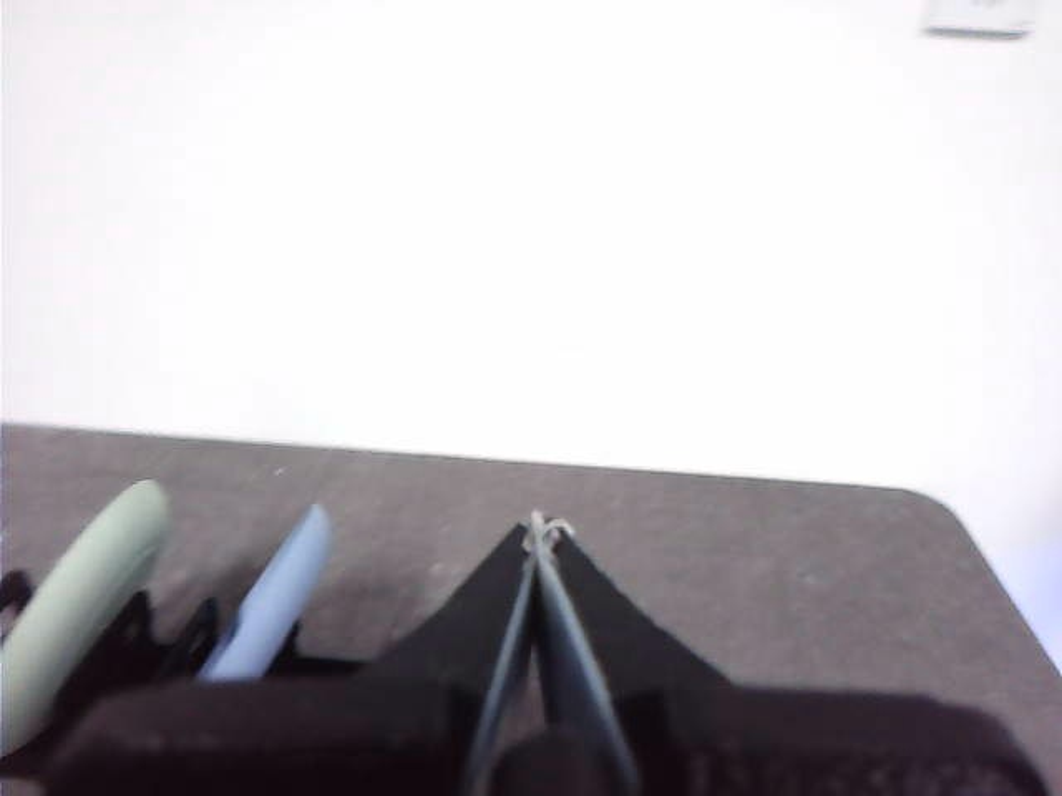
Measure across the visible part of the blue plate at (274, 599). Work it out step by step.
True size ≈ 3.2 cm
Opposite edges: (252, 587), (299, 615)
Size in pixels = √((299 - 252)² + (615 - 587)²) = 55 px
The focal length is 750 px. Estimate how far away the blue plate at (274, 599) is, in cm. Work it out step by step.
Depth = focal length × true size / size in pixels = 750 × 3.2 / 55 = 43.6 cm
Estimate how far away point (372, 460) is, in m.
0.848
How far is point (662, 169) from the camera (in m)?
0.700
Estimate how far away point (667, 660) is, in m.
0.085
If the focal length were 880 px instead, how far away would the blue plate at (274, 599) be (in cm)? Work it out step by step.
Depth = focal length × true size / size in pixels = 880 × 3.2 / 55 = 51.2 cm
